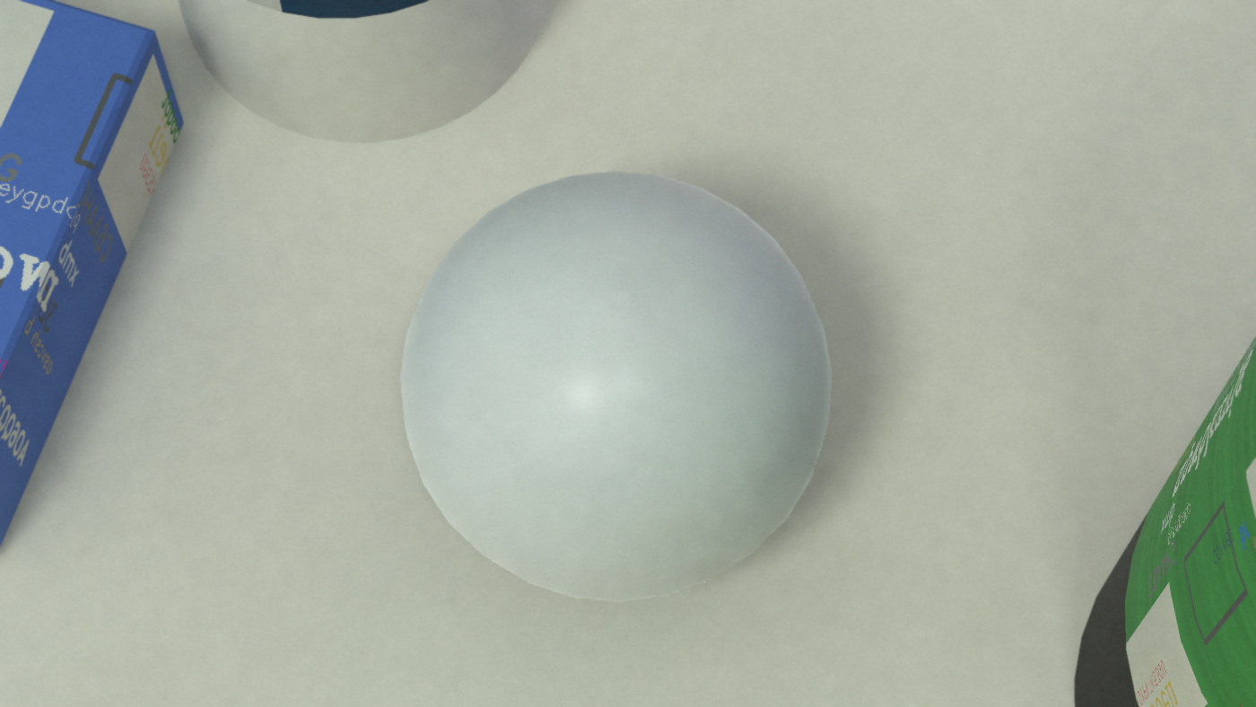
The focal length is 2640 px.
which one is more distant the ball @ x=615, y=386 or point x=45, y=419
point x=45, y=419

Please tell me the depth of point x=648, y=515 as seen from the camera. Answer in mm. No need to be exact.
344 millimeters

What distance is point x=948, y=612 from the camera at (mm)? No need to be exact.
388 millimeters

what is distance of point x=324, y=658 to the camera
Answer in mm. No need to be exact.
384 millimeters

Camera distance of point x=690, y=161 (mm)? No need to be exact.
415 millimeters

